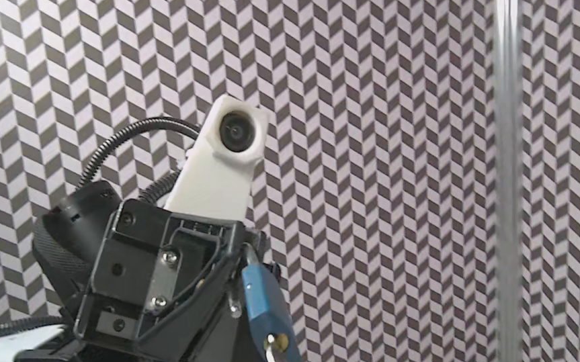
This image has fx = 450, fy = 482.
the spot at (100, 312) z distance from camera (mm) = 215
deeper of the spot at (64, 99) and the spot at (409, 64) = spot at (409, 64)
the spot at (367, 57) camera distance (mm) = 751
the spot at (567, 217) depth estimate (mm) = 755
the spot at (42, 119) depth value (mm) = 598
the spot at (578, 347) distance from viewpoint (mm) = 755
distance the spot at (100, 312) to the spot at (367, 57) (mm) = 631
